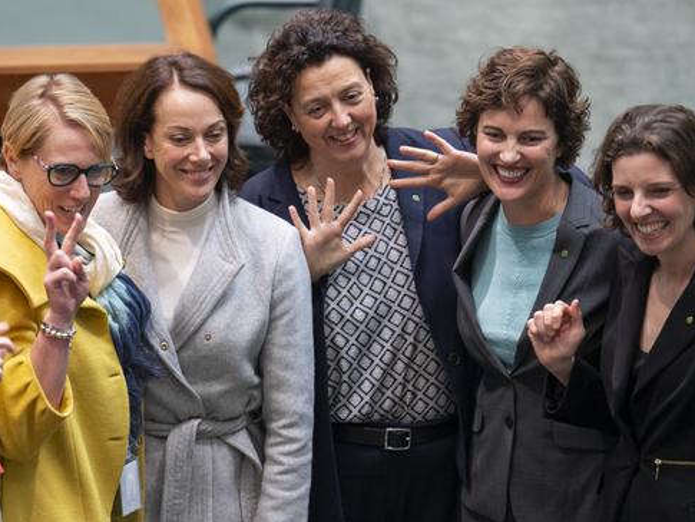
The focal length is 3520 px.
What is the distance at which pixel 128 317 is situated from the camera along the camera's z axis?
23.6 ft

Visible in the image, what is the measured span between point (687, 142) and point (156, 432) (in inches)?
55.0

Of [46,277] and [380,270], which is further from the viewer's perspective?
[380,270]

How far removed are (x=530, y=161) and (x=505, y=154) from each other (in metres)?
0.06

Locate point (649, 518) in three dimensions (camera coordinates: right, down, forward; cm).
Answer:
(62, 53, 721)

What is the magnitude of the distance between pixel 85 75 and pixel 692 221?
519 centimetres

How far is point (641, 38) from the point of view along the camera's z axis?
55.3 ft

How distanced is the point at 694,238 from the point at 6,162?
139cm

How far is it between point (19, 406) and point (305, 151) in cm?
205

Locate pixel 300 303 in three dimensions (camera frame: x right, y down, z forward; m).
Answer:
(-0.10, 0.09, 7.65)

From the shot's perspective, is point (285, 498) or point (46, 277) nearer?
point (46, 277)

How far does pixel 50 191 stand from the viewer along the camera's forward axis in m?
6.80

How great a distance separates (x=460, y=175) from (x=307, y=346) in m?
0.72

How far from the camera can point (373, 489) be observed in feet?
26.7

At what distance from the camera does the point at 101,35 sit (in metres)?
12.0

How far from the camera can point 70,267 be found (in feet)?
21.0

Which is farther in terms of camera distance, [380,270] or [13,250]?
[380,270]

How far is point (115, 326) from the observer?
7.11 meters

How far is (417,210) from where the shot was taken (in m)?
8.19

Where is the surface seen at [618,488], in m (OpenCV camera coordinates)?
(0.56, 0.47, 7.34)

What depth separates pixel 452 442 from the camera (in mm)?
8152
